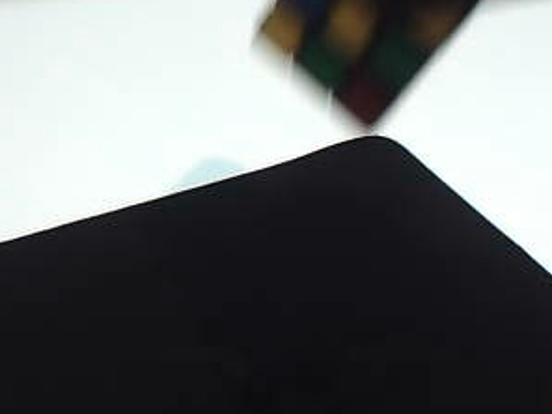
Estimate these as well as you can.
<question>does pixel 418,275 exceed 110 cm in distance from the camera
True or false?</question>
<answer>False.</answer>
<question>How far does the cube at 360,6 lie from the point of view of this shot?</question>
<answer>29.8 cm.</answer>
<question>pixel 185,114 vs pixel 480,27, which is further away</question>
<answer>Pixel 480,27.</answer>
